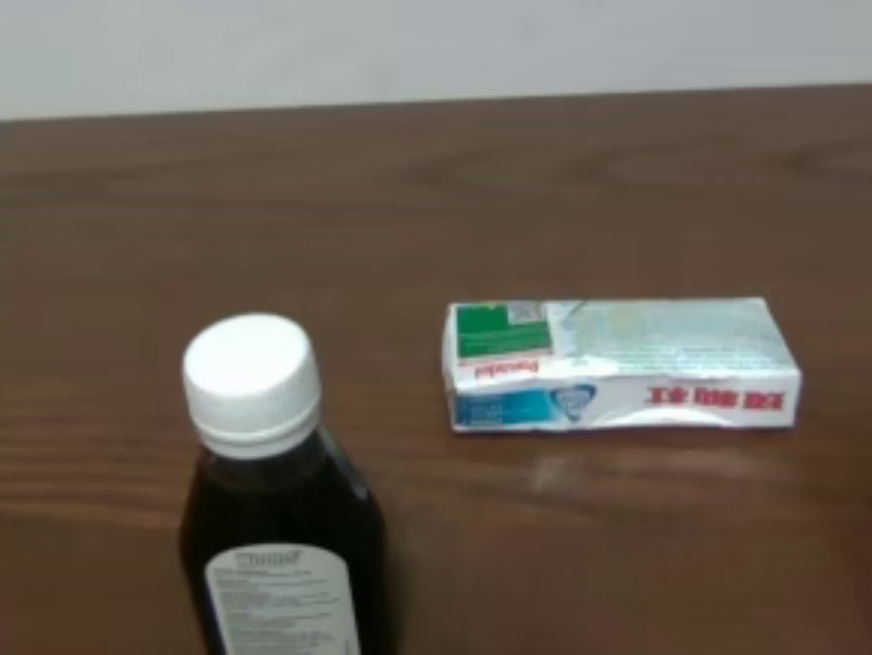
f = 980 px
narrower than 3 cm, the box at x=560, y=368?
[1] Yes
[2] No

[2] No

What's the overall length of the box at x=560, y=368?
[1] 11.9 cm
[2] 7.9 cm

[1] 11.9 cm

Given the bottle and the box at x=560, y=368, return the one closer to the camera.
[1] the bottle
[2] the box

[1] the bottle

How much distance lies between the bottle at x=281, y=539 and the box at x=560, y=368, point to point?
[1] 6.3 cm
[2] 13.5 cm

[2] 13.5 cm

